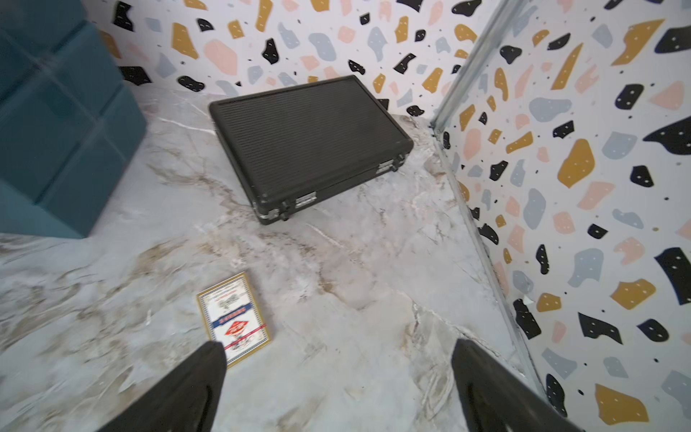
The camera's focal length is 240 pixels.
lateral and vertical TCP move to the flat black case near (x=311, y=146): 4.9 centimetres left and 0.7 centimetres up
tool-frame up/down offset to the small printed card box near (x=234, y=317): 14.0 centimetres down
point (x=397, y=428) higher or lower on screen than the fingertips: Lower
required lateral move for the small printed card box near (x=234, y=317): Left
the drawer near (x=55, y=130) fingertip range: 34.6 centimetres
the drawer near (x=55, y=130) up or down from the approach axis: Up
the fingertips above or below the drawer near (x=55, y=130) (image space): Below
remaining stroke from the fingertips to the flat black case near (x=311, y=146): 32.2 centimetres
